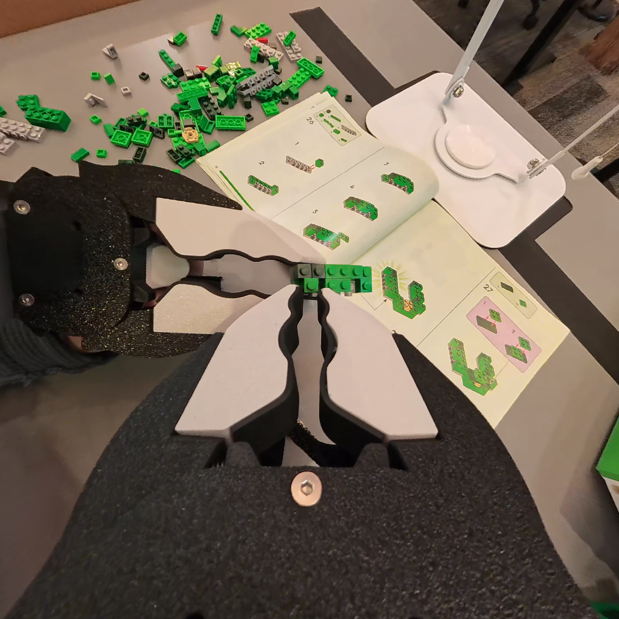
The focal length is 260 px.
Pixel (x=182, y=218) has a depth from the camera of 129 mm.
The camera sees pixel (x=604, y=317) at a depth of 279 mm.
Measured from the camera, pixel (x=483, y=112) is 335 mm away.
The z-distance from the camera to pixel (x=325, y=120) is 308 mm.
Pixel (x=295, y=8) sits 356 mm from the camera.
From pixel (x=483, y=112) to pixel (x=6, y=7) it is 553 mm.
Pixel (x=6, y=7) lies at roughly 276 mm from the camera.
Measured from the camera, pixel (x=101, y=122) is 276 mm away.
